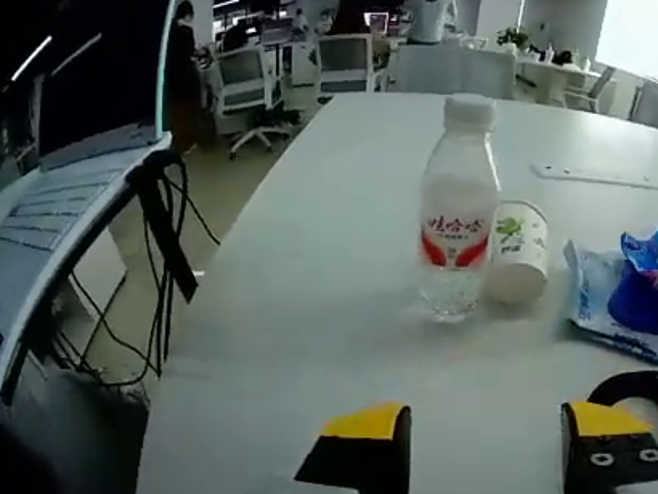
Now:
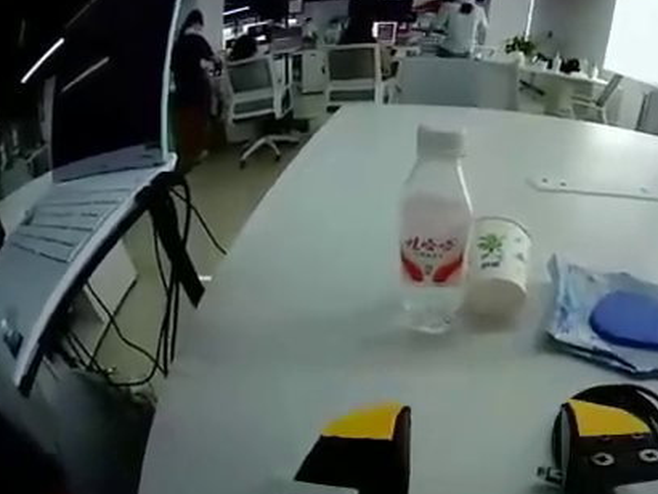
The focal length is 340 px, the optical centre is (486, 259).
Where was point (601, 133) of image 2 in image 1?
[600, 123]
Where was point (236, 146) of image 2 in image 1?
[226, 138]
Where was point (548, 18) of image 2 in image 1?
[539, 10]
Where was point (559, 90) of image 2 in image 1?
[551, 82]
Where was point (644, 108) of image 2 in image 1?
[636, 100]
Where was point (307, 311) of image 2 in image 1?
[312, 302]
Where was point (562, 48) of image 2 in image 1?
[554, 41]
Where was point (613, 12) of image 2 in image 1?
[606, 5]
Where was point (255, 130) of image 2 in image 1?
[246, 122]
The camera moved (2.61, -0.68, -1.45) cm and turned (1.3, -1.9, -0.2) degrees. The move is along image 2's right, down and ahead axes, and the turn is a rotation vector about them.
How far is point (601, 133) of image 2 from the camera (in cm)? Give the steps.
In image 1: (600, 123)
Lens distortion: too large to triangulate
Estimated depth ≈ 99.4 cm
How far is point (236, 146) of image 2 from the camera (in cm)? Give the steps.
In image 1: (226, 138)
Lens distortion: too large to triangulate
Estimated depth ≈ 261.1 cm
